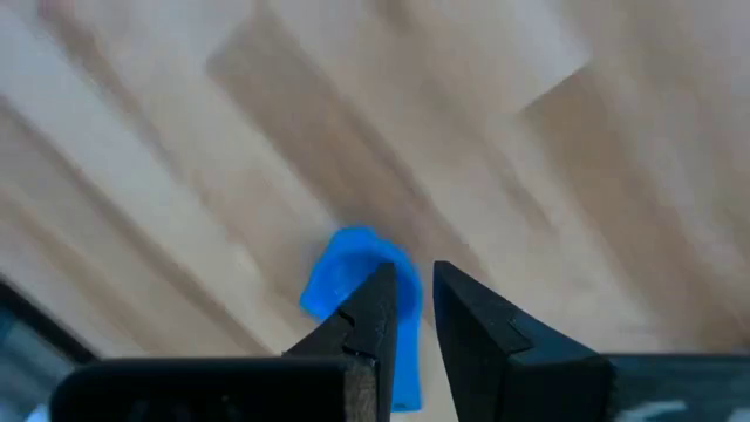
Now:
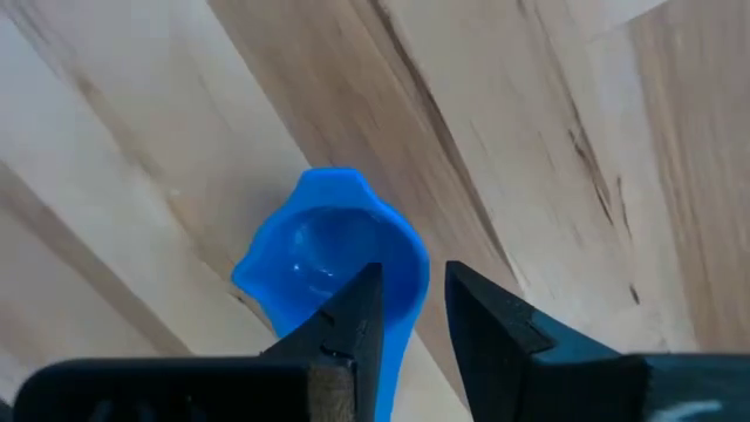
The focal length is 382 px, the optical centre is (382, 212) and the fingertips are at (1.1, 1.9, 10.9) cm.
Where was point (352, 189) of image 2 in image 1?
[368, 237]
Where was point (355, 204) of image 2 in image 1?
[371, 247]
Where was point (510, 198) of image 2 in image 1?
[475, 228]
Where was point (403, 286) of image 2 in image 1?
[405, 303]
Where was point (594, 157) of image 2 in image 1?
[524, 195]
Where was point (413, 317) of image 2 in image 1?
[414, 324]
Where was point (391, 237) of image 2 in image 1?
[395, 266]
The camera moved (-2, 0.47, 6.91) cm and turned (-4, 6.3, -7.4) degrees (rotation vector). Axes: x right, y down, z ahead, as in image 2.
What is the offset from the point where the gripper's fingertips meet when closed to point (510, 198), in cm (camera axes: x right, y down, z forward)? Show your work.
In image 1: (475, 228)
Lens distortion: small
Without the rotation = (475, 228) rotated by (4, -6.3, 7.4) degrees = (430, 210)
Shift in x = 430 − 510 = -80 px
Pixels from centre = 430 − 382 = 48 px
Depth = (focal length × move right − pixels from centre × move ahead) ÷ shift = (382 × (-2) − 48 × 6.91) ÷ (-80) = (-764 − 331.68) ÷ (-80) = -1095.68 ÷ (-80) = 13.7 cm
Right of the camera = (x − centre x) × depth ÷ focal length = (510 − 382) × 13.7 ÷ 382 = 4.6 cm
Down from the camera = (y − centre y) × depth ÷ focal length = (198 − 212) × 13.7 ÷ 382 = -0.5 cm
Offset = (right, down, depth) − fingertips = (4.6, -0.5, 13.7) − (1.1, 1.9, 10.9) = (3.5, -2.4, 2.8) cm
Is that point where the fingertips would close? no
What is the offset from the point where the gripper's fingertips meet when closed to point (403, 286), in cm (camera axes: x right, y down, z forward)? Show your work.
In image 1: (405, 303)
Lens distortion: small
Without the rotation = (405, 303) rotated by (4, -6.3, 7.4) degrees = (353, 275)
Shift in x = 353 − 403 = -50 px
Pixels from centre = 353 − 382 = -29 px
Depth = (focal length × move right − pixels from centre × move ahead) ÷ shift = (382 × (-2) − (-29) × 6.91) ÷ (-50) = (-764 − (-200.39)) ÷ (-50) = -563.61 ÷ (-50) = 11.3 cm
Right of the camera = (x − centre x) × depth ÷ focal length = (403 − 382) × 11.3 ÷ 382 = 0.6 cm
Down from the camera = (y − centre y) × depth ÷ focal length = (286 − 212) × 11.3 ÷ 382 = 2.2 cm
Offset = (right, down, depth) − fingertips = (0.6, 2.2, 11.3) − (1.1, 1.9, 10.9) = (-0.5, 0.3, 0.4) cm
Is that point where the fingertips would close? yes
